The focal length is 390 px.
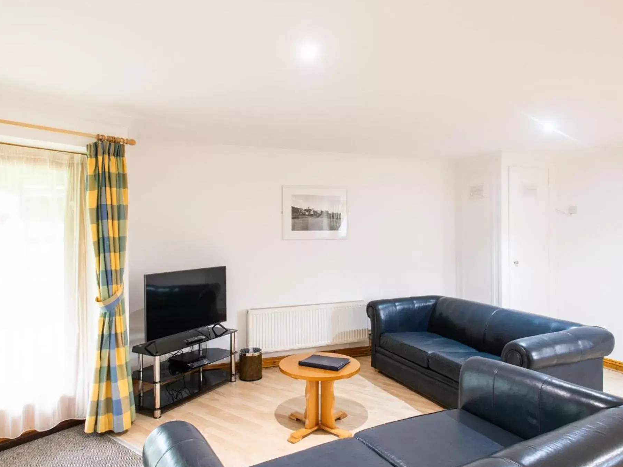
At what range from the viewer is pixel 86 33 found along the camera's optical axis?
1756mm

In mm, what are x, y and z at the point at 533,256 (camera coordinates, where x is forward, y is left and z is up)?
(4957, -2677, -281)

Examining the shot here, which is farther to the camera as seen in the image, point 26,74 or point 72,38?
point 26,74

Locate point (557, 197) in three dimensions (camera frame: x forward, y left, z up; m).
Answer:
(5.08, -3.01, 0.44)

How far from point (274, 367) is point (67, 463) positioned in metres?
2.26

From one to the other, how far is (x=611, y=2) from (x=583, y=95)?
1.30m

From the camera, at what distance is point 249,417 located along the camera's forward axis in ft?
10.4

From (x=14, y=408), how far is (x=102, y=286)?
3.45ft

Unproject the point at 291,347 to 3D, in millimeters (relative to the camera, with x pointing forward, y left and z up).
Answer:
(4402, 239, -1294)

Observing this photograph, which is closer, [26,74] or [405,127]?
[26,74]

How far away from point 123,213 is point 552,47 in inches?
115

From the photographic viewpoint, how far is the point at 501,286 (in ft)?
15.6

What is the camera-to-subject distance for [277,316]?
4.33m

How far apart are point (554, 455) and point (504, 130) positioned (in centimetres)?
309

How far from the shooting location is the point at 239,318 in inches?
169

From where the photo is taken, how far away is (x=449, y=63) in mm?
2214

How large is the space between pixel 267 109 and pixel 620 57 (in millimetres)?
2110

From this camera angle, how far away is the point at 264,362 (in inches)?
172

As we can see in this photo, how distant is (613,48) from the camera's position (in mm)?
2079

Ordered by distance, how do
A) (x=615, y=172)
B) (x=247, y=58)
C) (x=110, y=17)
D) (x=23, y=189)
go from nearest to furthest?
(x=110, y=17)
(x=247, y=58)
(x=23, y=189)
(x=615, y=172)

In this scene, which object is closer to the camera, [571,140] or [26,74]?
[26,74]

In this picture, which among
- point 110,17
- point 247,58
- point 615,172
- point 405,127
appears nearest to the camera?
point 110,17

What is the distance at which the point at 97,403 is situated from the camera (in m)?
2.82
